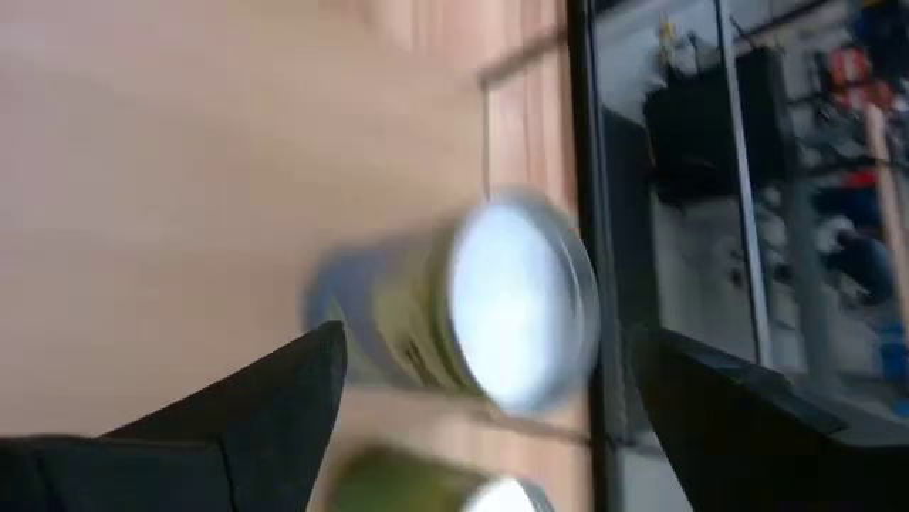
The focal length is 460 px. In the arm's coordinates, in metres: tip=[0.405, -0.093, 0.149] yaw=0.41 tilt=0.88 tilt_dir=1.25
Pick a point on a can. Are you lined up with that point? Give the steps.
Can: at (389, 481)
Spot straight below the gripper: (306, 353)
Offset right in the picture ≈ 0.042 m
Offset up in the picture ≈ -0.055 m
Picture right, in the arm's axes = (cos(yaw), sin(yaw)) = (cos(0.41), sin(0.41)) = (0.917, 0.399)
Picture up, in the arm's axes = (-sin(yaw), cos(yaw)) = (-0.399, 0.917)
Move = offset right · picture right + offset up · picture up = 0.042 · (0.917, 0.399) + (-0.055) · (-0.399, 0.917) = (0.060, -0.034) m
Target = tip + move = (0.405, -0.093) + (0.060, -0.034) = (0.465, -0.127) m
Distance to move = √(0.060² + (-0.034)²) = 0.069 m
Lined up (within 0.02 m)? 0.069 ≥ 0.02, so no
